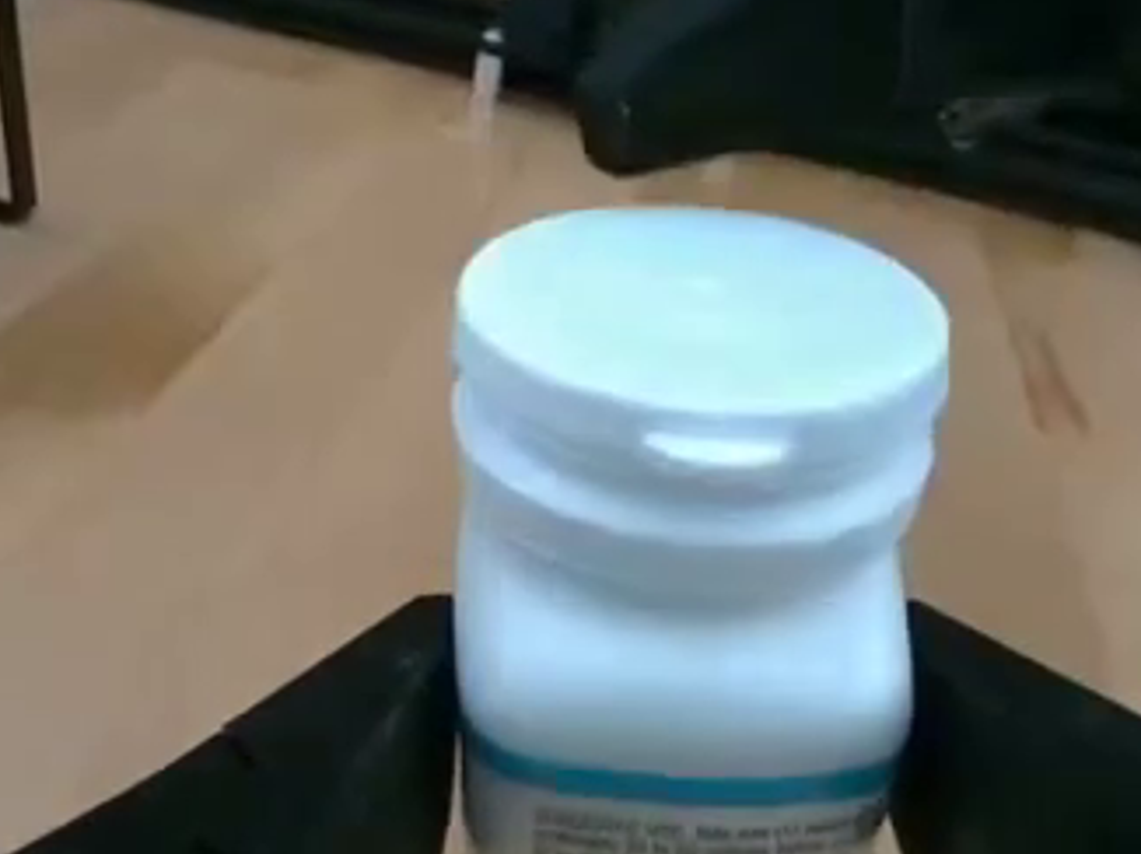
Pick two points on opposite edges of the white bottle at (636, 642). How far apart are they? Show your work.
Actual size: about 3.4 cm
Opposite edges: (456, 642), (908, 642)
Size in pixels = 908 - 456 = 452 px
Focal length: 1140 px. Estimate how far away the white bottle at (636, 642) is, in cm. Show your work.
Distance from the camera = focal length * actual size / size in pixels = 1140 * 3.4 / 452 = 8.6 cm
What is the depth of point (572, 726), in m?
0.082
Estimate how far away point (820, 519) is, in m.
0.078
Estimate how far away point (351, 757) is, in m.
0.074
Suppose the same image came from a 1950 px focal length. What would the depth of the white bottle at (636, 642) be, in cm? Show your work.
Distance from the camera = focal length * actual size / size in pixels = 1950 * 3.4 / 452 = 14.7 cm
